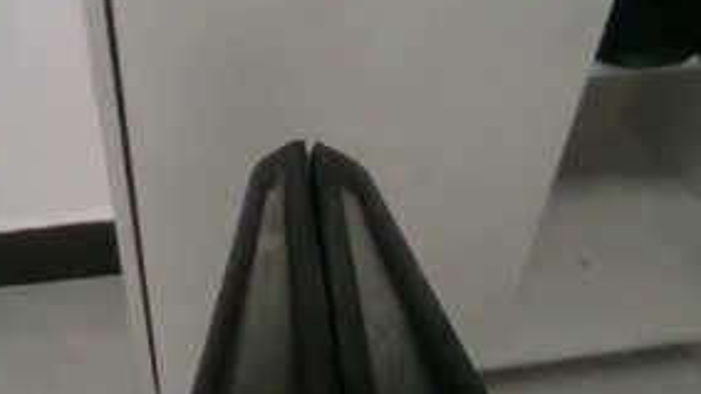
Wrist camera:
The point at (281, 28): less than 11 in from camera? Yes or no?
No.
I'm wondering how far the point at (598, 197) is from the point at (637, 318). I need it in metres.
Approximately 0.137 m.
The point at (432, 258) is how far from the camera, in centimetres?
Approximately 53.9 cm.
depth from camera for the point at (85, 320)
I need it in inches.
Approximately 31.7 in.
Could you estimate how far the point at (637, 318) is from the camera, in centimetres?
Approximately 70.6 cm.
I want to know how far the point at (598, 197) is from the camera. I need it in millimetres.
Approximately 798 mm.
